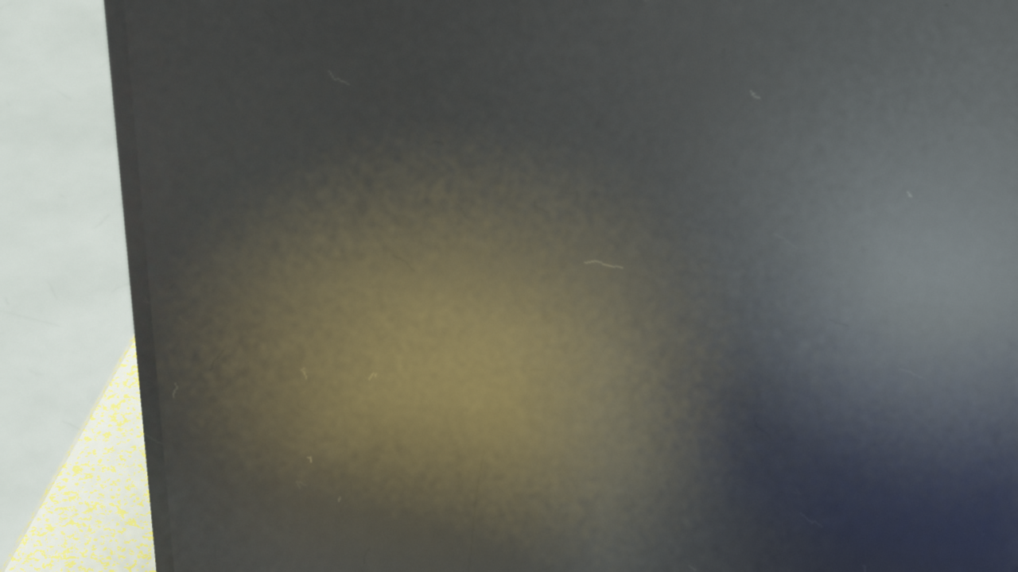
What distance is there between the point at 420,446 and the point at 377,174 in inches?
1.78

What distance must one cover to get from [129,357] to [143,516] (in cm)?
5.4

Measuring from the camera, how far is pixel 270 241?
520mm

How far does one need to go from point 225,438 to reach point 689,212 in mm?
90

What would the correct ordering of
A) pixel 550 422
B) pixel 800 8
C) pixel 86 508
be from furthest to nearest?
pixel 86 508 > pixel 550 422 > pixel 800 8

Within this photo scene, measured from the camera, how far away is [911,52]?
46.0 centimetres

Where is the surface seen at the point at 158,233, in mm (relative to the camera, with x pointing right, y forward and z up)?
(-47, 527, 7)

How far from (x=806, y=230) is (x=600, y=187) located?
0.089ft

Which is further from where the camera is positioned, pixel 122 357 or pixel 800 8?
pixel 122 357

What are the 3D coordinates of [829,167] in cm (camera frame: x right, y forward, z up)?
(3.9, 47.5, 1.4)

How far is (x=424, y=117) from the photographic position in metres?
0.496

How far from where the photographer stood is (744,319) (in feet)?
1.624

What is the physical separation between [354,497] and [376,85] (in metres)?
0.072

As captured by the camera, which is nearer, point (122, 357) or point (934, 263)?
point (934, 263)

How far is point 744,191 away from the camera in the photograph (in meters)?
0.482

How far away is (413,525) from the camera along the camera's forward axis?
21.32 inches

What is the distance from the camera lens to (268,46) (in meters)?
0.499

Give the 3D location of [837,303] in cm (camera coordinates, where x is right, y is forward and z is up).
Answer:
(4.1, 48.7, -0.2)

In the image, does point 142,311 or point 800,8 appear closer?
point 800,8

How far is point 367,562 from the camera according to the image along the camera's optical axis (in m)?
0.550

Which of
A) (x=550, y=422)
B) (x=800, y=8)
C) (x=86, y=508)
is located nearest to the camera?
(x=800, y=8)

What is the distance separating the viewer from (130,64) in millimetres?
511
